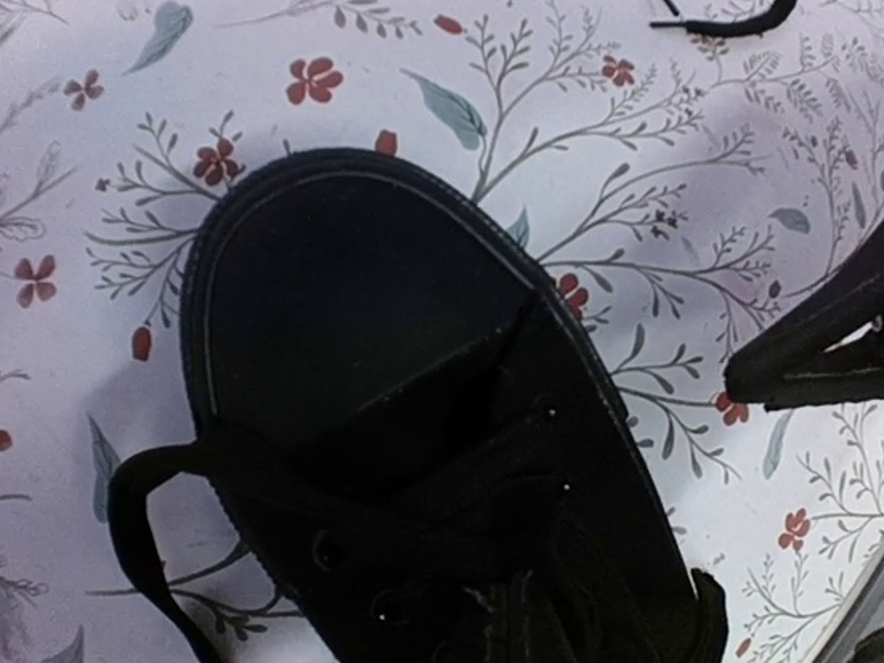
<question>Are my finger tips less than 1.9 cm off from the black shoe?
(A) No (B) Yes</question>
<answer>A</answer>
